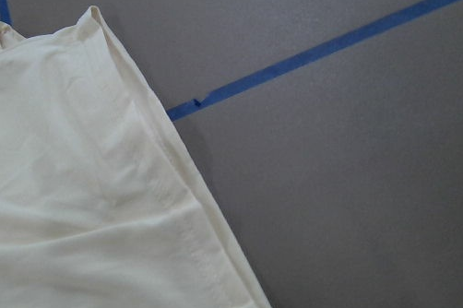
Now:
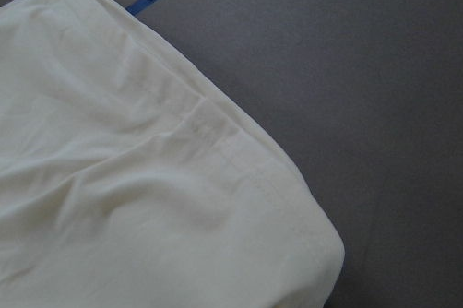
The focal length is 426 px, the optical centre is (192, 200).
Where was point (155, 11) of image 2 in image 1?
[199, 118]
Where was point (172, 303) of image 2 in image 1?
out of view
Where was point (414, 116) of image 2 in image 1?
out of view
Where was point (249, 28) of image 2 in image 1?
[297, 163]
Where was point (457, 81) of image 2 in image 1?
out of view
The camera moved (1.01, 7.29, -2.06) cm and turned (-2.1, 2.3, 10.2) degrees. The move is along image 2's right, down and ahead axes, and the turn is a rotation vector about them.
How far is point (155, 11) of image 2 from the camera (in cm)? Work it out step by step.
Same point in image 1: (199, 118)
Lens distortion: small
With the camera's turn undone = (199, 118) rotated by (2.1, -2.3, -10.2) degrees = (166, 103)
Parallax in y = 103 - 11 = 92 px
Pixels from centre = 103 - 200 = -97 px
Depth = (focal length × move down - pixels from centre × move ahead) / parallax = (426 × 7.29 - (-97) × (-2.06)) / 92 = (3105.54 - 199.82) / 92 = 2905.72 / 92 = 31.6 cm
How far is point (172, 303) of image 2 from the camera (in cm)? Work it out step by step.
Same point in image 1: out of view, so can't triangulate
Estimated depth ≈ 22.6 cm
